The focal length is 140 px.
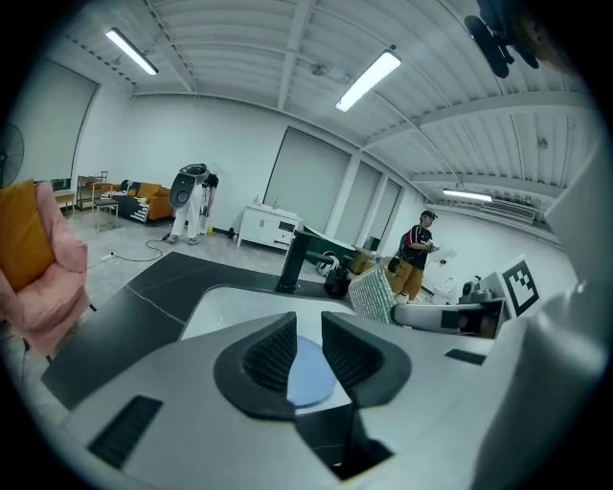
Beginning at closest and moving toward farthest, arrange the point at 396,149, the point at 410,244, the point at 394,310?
1. the point at 394,310
2. the point at 410,244
3. the point at 396,149

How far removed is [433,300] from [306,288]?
4.001 metres

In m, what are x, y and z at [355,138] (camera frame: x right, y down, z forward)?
(0.992, -2.155, 2.478)

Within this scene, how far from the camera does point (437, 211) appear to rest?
11.484 feet

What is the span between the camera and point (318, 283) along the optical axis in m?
0.521

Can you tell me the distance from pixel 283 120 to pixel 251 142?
2.536 feet

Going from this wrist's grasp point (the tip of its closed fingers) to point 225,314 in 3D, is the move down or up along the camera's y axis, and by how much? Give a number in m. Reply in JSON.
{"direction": "down", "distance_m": 0.123}

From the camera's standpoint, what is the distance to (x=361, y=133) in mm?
2364

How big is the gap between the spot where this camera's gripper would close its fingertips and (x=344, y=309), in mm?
377

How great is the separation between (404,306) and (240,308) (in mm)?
369

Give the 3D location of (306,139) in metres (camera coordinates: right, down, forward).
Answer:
(0.000, -2.173, 2.612)

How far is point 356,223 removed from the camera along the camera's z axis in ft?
11.214

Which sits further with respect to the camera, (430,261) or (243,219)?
(430,261)

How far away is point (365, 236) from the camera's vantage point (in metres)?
3.452

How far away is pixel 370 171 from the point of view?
3.120 meters

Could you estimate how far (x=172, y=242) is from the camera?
1620 millimetres

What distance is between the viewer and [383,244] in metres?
3.719

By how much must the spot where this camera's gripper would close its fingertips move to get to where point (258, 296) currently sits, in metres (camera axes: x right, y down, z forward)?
(-0.141, 0.090, 0.262)

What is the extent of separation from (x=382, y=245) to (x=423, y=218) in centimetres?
187.4

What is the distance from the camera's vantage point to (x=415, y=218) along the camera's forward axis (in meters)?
3.704

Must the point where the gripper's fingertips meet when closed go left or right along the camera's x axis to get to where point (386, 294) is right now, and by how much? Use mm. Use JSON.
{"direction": "right", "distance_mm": 90}

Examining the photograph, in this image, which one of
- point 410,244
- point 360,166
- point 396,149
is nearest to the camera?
point 410,244

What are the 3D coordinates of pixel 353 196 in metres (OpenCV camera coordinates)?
(1.095, -1.109, 3.204)

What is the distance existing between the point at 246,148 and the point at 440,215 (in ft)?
17.468

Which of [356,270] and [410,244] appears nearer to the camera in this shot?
[410,244]

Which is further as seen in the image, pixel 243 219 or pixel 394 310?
pixel 243 219

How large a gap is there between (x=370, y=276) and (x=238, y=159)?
10.007ft
